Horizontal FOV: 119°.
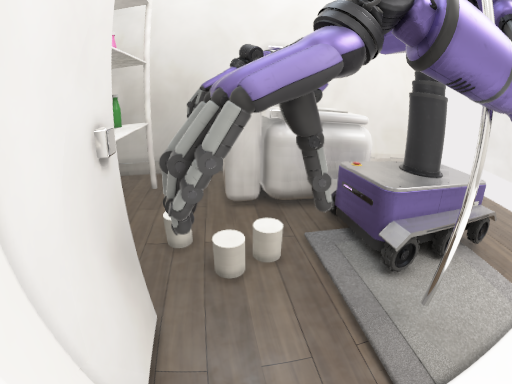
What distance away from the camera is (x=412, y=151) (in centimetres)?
84.1

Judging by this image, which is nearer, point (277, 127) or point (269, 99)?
point (269, 99)

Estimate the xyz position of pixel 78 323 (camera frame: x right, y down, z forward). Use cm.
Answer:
(-19.3, 14.3, 19.3)

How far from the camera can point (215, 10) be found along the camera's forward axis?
133.7cm

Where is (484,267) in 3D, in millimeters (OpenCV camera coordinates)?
(923, 305, 658)

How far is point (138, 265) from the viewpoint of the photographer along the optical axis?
1.433 feet

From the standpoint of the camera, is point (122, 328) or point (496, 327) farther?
point (496, 327)

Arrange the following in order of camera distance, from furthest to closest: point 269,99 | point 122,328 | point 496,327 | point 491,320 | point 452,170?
point 452,170 → point 491,320 → point 496,327 → point 122,328 → point 269,99

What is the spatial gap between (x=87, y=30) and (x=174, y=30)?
1474 mm

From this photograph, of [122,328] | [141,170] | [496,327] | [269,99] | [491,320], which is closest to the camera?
[269,99]

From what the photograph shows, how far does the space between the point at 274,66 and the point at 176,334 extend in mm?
608

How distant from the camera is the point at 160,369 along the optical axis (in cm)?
42.3

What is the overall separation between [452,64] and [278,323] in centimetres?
64.7

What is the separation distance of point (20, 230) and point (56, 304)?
0.083 meters

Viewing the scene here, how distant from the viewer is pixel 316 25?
247mm

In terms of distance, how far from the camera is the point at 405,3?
0.643ft

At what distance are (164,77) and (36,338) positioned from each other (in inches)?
66.60

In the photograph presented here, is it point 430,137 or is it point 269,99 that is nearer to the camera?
point 269,99

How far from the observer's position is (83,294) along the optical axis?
0.717 feet

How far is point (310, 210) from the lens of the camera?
1.195 metres

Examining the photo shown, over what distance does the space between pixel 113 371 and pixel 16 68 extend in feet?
1.202

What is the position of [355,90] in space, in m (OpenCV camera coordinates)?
(0.777, -0.792, 1.707)

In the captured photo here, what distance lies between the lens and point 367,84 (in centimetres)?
170.1
